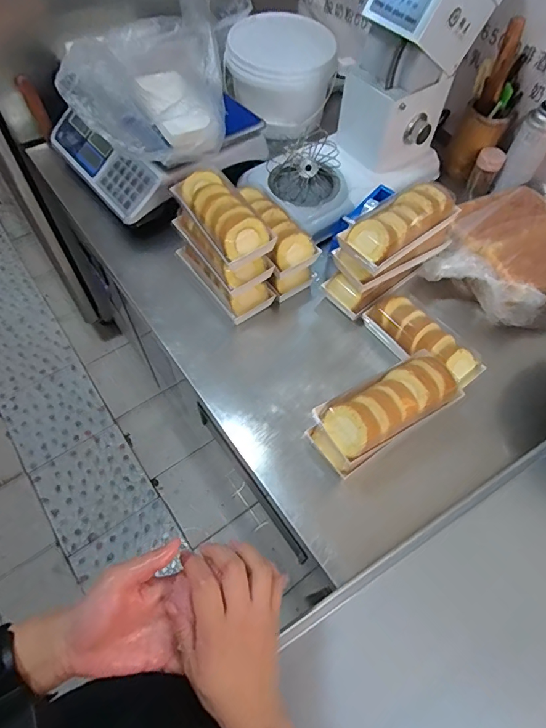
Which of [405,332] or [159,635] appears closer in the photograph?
[159,635]

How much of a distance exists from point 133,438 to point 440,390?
112.7cm

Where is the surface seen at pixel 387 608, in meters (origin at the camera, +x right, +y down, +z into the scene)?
(0.148, 0.316, 0.561)

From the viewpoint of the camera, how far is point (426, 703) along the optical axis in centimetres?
50.7

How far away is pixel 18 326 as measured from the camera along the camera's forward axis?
162.6 cm

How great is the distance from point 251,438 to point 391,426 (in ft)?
0.67

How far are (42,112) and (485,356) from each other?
1095 mm

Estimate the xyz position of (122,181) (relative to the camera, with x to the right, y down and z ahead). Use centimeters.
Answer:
(-28.3, -34.4, 81.6)

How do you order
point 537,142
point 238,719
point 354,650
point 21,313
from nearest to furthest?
point 238,719
point 354,650
point 537,142
point 21,313

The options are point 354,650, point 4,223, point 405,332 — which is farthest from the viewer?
point 4,223

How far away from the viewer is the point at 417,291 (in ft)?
2.64

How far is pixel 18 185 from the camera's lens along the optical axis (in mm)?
1044

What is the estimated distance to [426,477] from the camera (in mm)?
614

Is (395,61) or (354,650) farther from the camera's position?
(395,61)

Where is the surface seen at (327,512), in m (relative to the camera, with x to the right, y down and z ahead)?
(0.074, 0.200, 0.585)

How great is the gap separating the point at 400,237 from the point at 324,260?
8.01 inches

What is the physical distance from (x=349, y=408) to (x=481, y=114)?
679 mm

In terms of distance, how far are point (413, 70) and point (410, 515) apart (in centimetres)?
71.9

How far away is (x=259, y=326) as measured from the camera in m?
0.74

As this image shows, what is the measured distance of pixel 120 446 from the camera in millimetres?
1411

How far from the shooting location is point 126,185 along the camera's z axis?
81.8 cm

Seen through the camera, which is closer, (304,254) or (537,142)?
(304,254)

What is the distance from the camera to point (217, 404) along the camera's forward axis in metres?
0.67
